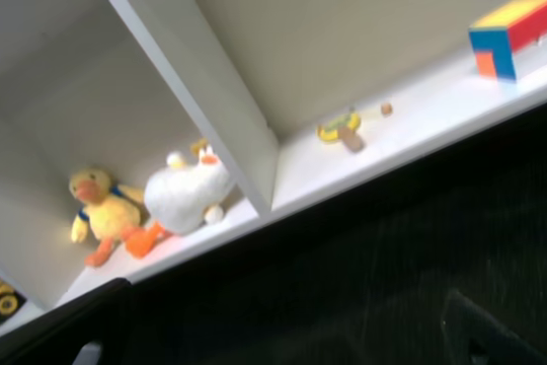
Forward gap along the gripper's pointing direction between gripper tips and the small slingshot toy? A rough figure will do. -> 30cm
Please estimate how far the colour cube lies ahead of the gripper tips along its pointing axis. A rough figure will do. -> 23cm
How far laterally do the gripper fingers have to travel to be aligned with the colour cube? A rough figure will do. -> right 18cm
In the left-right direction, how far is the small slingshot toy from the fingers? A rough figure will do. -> right 5cm
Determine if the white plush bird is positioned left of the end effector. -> yes
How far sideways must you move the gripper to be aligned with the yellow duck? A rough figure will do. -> left 27cm
